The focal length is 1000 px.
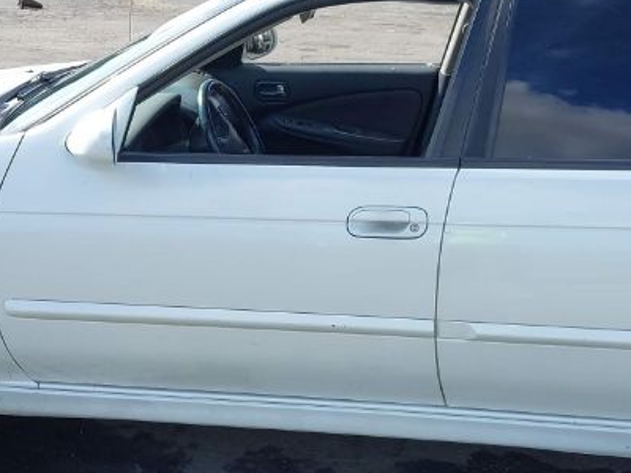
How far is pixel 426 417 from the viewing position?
3027 mm

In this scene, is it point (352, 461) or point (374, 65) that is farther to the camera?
point (374, 65)

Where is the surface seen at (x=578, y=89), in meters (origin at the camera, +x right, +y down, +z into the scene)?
(0.76, -0.43, 2.86)

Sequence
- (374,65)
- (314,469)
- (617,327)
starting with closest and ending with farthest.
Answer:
(617,327)
(314,469)
(374,65)

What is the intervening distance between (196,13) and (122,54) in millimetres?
337

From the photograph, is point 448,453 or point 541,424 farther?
point 448,453

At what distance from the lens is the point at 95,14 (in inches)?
625

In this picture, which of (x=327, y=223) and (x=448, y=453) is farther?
(x=448, y=453)

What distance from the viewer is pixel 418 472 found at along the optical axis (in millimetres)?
3456

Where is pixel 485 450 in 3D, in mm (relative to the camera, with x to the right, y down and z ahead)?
(620, 781, 3607)

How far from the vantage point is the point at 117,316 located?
3051 millimetres

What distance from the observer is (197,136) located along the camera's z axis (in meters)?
3.32

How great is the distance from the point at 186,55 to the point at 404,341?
1.07 meters

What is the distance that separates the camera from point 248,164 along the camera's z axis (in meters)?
2.95

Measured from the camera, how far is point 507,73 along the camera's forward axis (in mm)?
2899

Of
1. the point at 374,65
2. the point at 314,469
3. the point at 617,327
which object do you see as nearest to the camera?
the point at 617,327

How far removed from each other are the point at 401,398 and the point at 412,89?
1.70m

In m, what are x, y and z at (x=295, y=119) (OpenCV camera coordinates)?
(-0.08, -0.50, 4.25)

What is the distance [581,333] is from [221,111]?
1.50 m

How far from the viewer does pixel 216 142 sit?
130 inches

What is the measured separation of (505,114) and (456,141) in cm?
16

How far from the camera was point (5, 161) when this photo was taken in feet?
10.0

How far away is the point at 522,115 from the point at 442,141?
9.6 inches
